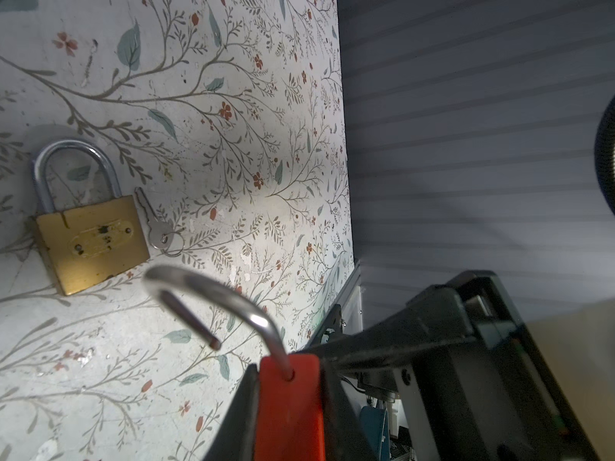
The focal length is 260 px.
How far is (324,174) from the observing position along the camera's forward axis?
0.483 metres

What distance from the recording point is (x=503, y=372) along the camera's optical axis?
103mm

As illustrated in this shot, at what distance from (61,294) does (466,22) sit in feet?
2.367

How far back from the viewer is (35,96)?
11.8cm

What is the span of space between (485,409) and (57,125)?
0.764 feet

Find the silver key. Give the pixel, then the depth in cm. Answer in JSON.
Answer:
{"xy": [157, 227], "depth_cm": 17.7}

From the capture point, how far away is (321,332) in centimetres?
45.4

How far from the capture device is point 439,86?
570 millimetres

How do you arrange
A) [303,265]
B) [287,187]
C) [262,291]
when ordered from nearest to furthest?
[262,291], [287,187], [303,265]

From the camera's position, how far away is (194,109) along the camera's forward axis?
0.208 m

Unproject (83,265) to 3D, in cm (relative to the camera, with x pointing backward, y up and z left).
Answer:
(-12.5, -1.7, 11.6)

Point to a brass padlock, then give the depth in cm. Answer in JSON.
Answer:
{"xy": [90, 242], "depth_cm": 12.7}

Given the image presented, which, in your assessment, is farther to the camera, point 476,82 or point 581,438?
point 476,82

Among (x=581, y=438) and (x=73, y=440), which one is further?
(x=73, y=440)

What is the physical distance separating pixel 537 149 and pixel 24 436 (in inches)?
29.73

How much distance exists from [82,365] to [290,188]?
0.277 meters

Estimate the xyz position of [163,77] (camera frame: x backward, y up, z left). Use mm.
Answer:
(-182, 105, 106)

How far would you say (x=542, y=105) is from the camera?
0.519 m

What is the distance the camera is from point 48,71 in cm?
12.2
